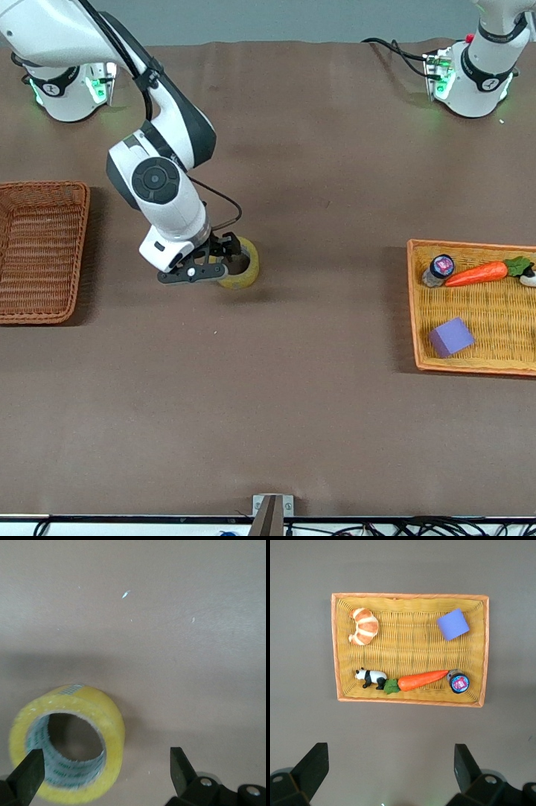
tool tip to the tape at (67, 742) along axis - 0.076 m.
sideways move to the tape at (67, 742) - Left: 0.049 m.
